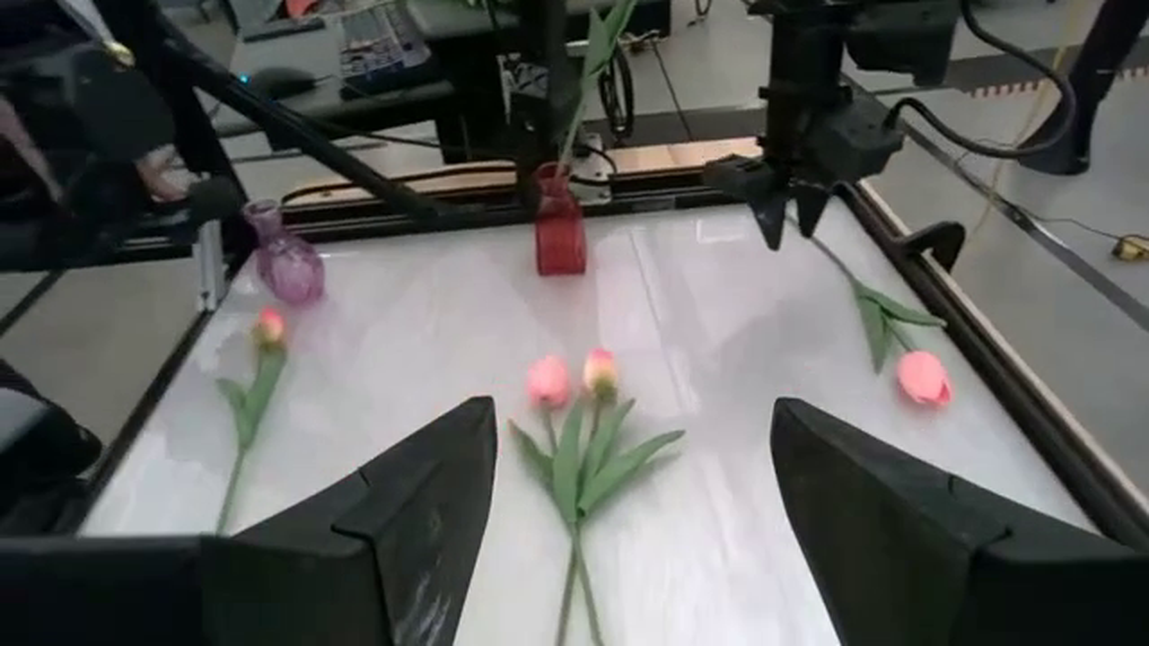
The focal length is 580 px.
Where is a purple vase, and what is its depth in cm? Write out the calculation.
Position in the image: (289, 262)
Endpoints: (257, 270), (298, 238)
Span in pixels = √((298 − 257)² + (270 − 238)²) = 52 px
Real span ≈ 5.6 cm
Distance = focal length × real span ÷ span in pixels = 580 × 5.6 ÷ 52 = 62.5 cm
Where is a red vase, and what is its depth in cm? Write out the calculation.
Position in the image: (561, 235)
Endpoints: (556, 163), (562, 272)
Span in pixels = √((562 − 556)² + (272 − 163)²) = 109 px
Real span ≈ 11.5 cm
Distance = focal length × real span ÷ span in pixels = 580 × 11.5 ÷ 109 = 61.2 cm
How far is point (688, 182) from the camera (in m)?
0.747
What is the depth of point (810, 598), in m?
0.363
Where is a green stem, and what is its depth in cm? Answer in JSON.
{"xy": [577, 535], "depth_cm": 40.0}
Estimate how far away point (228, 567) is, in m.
0.038
